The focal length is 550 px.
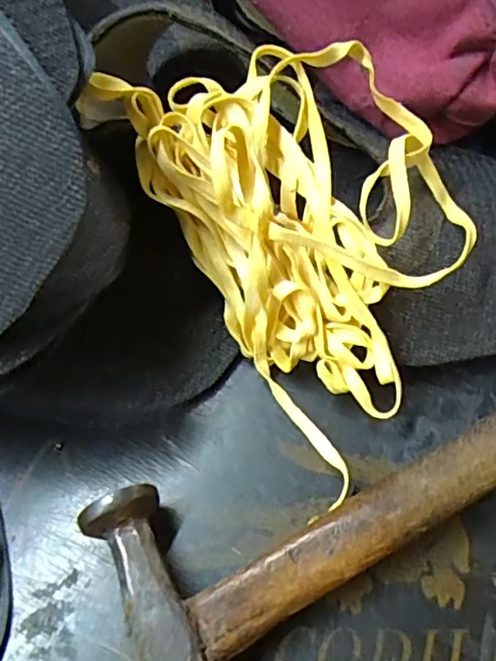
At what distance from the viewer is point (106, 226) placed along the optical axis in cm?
18.9

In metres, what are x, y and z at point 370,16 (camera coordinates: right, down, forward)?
(0.056, -0.144, 0.251)

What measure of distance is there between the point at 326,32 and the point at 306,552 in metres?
0.231

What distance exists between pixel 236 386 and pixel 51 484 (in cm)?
8.4

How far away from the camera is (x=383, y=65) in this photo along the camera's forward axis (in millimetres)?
259

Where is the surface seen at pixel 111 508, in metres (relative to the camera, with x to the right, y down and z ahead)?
(-0.046, 0.059, 0.184)

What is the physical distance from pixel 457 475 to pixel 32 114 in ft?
0.584

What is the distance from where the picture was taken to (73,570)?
203mm

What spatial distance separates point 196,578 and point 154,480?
0.040 m

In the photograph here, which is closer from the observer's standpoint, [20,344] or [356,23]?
[20,344]

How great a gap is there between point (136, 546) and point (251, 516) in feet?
0.149

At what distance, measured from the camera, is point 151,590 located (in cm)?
17.6

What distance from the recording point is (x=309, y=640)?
7.38 inches

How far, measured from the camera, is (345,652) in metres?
0.185

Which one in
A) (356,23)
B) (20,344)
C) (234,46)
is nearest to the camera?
(20,344)

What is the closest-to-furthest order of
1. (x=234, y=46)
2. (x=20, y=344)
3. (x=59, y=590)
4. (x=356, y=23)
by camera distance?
(x=20, y=344) → (x=59, y=590) → (x=234, y=46) → (x=356, y=23)

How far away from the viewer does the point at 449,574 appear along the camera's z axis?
194 mm

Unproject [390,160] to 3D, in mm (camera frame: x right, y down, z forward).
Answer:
(54, -64, 209)

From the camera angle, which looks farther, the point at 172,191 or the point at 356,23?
the point at 356,23

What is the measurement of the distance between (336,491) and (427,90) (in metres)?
0.182

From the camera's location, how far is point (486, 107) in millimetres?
251

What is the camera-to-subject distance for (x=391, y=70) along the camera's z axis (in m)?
0.257
